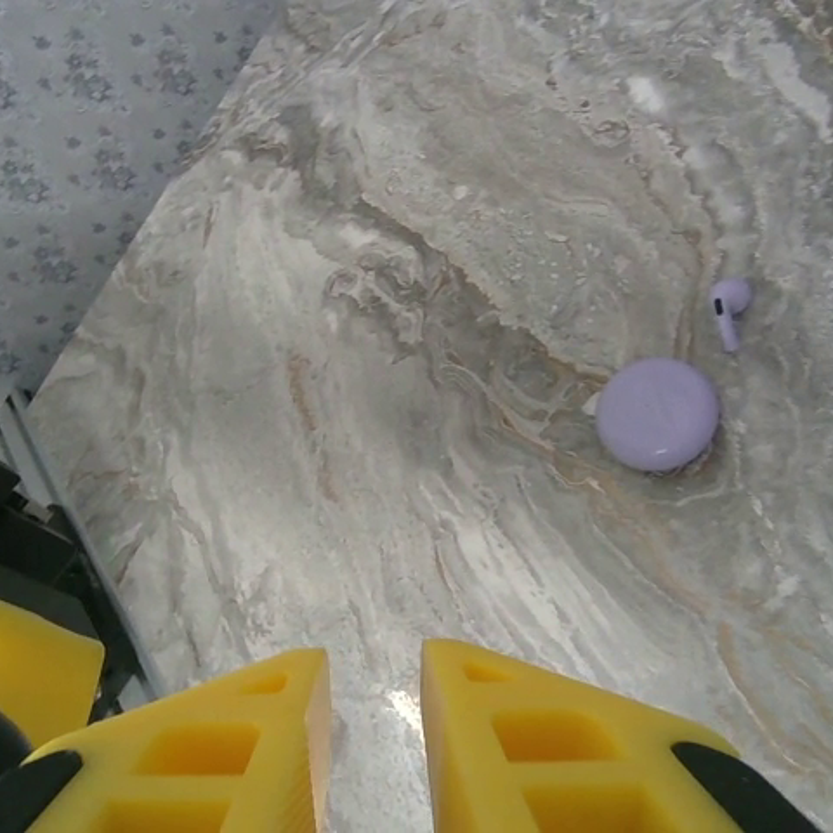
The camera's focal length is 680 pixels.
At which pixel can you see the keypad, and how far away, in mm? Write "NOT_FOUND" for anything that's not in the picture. NOT_FOUND
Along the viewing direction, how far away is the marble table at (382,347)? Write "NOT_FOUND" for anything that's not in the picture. 417 mm
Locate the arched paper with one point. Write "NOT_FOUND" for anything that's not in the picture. NOT_FOUND
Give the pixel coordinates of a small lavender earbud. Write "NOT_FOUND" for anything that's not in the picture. (729,313)
